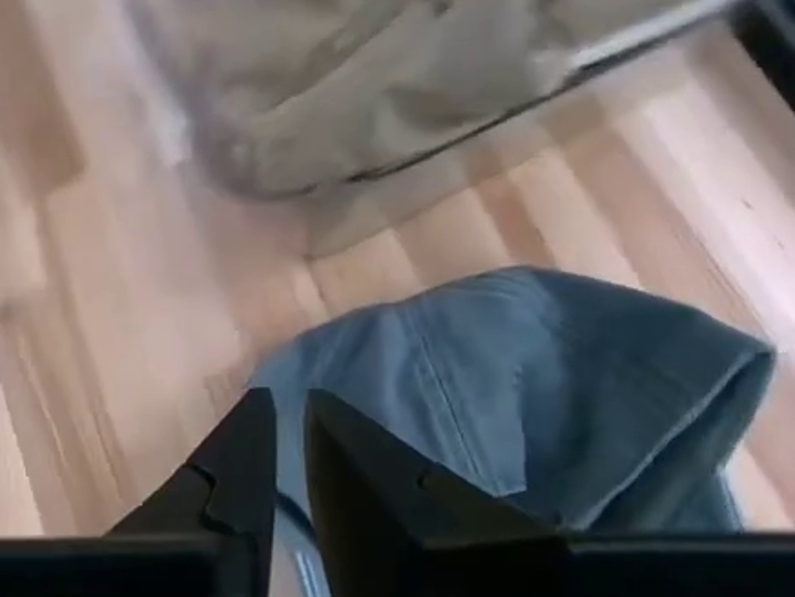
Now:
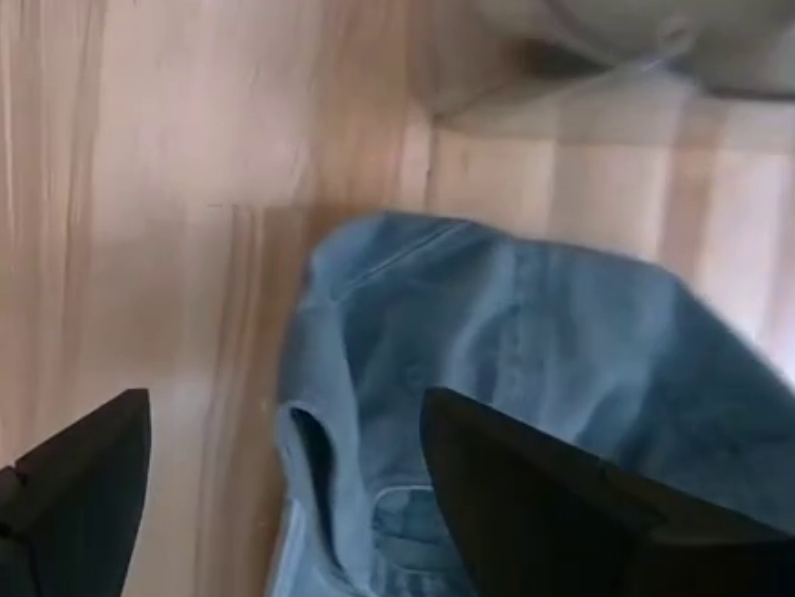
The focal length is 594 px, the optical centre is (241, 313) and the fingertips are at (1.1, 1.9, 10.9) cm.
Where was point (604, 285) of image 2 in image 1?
[472, 301]
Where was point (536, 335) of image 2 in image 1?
[440, 358]
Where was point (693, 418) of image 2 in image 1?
[614, 354]
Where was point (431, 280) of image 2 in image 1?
[352, 360]
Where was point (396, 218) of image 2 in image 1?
[309, 334]
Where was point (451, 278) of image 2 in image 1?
[361, 352]
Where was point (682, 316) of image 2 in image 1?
[550, 291]
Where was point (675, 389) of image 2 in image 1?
[585, 341]
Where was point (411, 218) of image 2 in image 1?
[319, 329]
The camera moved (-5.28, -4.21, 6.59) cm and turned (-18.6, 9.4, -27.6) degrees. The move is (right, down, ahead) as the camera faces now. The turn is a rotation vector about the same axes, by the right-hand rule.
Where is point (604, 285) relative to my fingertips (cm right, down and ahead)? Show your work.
In image 1: (472, 301)
Lens distortion: small
Without the rotation = (472, 301) rotated by (18.6, -9.4, 27.6) degrees = (399, 200)
Parallax in x = 399 - 604 = -205 px
Pixels from centre = 399 - 241 = 158 px
Depth = (focal length * move right - pixels from centre * move ahead) / parallax = (594 * (-5.28) - 158 * 6.59) / (-205) = (-3136.32 - 1041.22) / (-205) = -4177.54 / (-205) = 20.4 cm
Right of the camera = (x - centre x) * depth / focal length = (604 - 241) * 20.4 / 594 = 12.5 cm
Down from the camera = (y - centre y) * depth / focal length = (285 - 313) * 20.4 / 594 = -1.0 cm
From the fingertips = (right, down, depth) - fingertips = (12.5, -1.0, 20.4) - (1.1, 1.9, 10.9) = (11.4, -2.9, 9.5) cm
Between the fingers? no
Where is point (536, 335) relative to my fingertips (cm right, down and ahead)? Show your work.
In image 1: (440, 358)
Lens distortion: small
Without the rotation = (440, 358) rotated by (18.6, -9.4, 27.6) degrees = (343, 234)
Parallax in x = 343 - 536 = -193 px
Pixels from centre = 343 - 241 = 102 px
Depth = (focal length * move right - pixels from centre * move ahead) / parallax = (594 * (-5.28) - 102 * 6.59) / (-193) = (-3136.32 - 672.18) / (-193) = -3808.5 / (-193) = 19.7 cm
Right of the camera = (x - centre x) * depth / focal length = (536 - 241) * 19.7 / 594 = 9.8 cm
Down from the camera = (y - centre y) * depth / focal length = (335 - 313) * 19.7 / 594 = 0.7 cm
From the fingertips = (right, down, depth) - fingertips = (9.8, 0.7, 19.7) - (1.1, 1.9, 10.9) = (8.7, -1.2, 8.8) cm
Between the fingers? no
